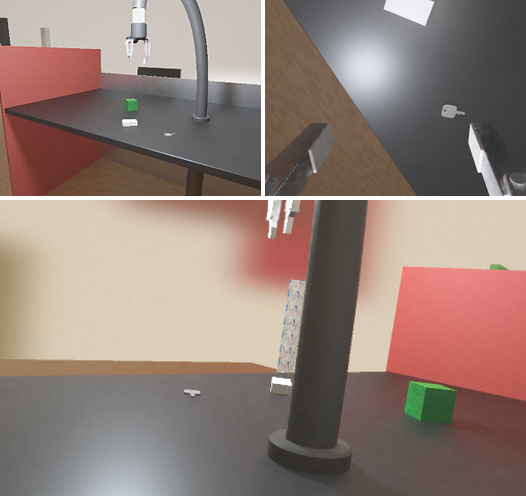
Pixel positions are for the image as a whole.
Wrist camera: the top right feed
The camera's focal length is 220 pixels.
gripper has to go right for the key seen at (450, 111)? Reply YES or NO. YES
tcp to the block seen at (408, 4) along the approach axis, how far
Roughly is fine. ~27 cm
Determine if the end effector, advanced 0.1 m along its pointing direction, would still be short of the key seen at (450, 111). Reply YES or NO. YES
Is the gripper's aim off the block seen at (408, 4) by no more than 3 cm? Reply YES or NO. NO
